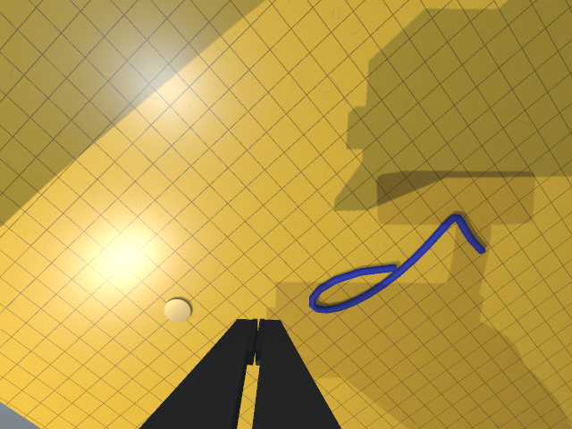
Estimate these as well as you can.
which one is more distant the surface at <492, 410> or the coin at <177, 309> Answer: surface at <492, 410>
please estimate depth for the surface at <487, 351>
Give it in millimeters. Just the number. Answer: 235
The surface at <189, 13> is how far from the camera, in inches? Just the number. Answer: 6.6
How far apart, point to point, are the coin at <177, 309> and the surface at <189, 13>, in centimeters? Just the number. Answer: 18.1
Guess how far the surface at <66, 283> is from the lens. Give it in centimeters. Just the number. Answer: 20.4
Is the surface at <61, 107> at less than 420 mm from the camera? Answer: Yes
